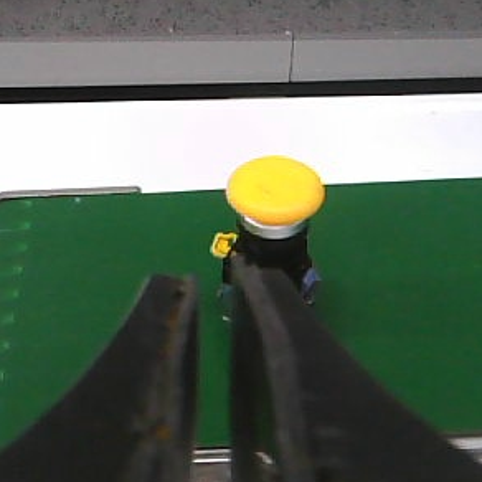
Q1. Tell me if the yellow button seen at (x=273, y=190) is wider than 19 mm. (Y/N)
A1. Y.

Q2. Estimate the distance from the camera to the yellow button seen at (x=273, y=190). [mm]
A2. 327 mm.

